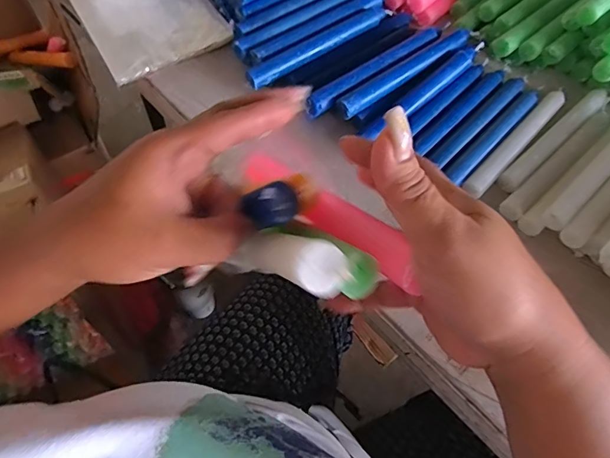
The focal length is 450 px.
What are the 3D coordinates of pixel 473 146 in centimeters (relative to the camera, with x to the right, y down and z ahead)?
(18.0, -8.8, 48.0)

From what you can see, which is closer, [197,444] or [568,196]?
[197,444]

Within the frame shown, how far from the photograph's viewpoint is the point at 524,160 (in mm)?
475

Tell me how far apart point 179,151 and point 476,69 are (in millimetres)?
445

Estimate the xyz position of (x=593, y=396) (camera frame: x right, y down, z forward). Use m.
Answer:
(0.115, 0.067, 0.178)

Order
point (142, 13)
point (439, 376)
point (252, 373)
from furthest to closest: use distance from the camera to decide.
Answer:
point (142, 13), point (252, 373), point (439, 376)

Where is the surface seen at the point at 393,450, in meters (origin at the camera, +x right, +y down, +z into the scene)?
(0.100, 0.251, 0.509)

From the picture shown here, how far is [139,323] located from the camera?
886 millimetres

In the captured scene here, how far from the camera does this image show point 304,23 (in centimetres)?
53.2

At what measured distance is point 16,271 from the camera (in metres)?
0.23

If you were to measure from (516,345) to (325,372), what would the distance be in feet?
1.37

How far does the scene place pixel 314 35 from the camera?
52.0 centimetres

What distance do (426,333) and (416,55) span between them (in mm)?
315

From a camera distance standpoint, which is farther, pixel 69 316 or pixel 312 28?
pixel 69 316

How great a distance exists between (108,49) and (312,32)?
9.64 inches

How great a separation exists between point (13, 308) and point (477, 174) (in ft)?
1.36

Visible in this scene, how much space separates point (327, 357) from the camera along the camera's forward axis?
1.910ft

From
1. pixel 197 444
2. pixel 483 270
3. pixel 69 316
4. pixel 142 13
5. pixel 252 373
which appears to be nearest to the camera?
pixel 483 270

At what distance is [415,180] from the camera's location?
18.1 centimetres

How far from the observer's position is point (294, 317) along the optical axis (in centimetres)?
57.1

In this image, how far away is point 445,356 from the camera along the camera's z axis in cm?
39.0

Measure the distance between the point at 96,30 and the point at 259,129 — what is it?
42.9cm

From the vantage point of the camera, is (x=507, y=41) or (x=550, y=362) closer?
(x=550, y=362)
